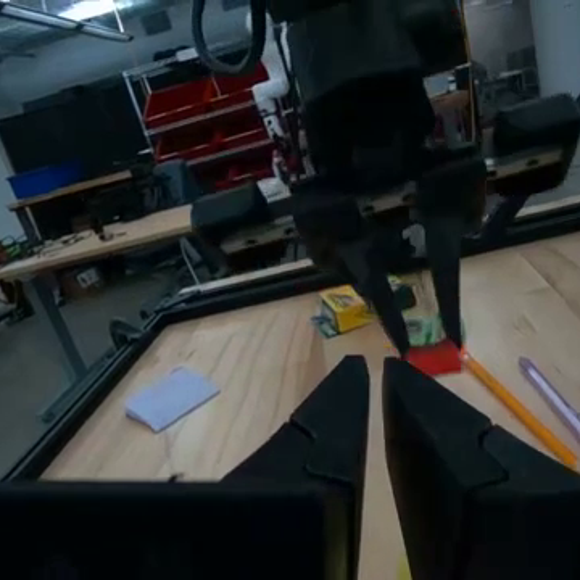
**How far ahead of your fingertips is the pale purple pen, counting only the way the gripper faces? Reply in plain English.**
Along the tool axis, the pale purple pen sits beyond the tool tip by 21.8 centimeters.

**Up or down, going by the wrist camera, to point the end effector at the pale purple pen? Reply in plain English.**
For the fingers to point right at the pale purple pen, the wrist-cam view says move down.

**Can you confirm the pale purple pen lies to the right of the end effector?**
Yep

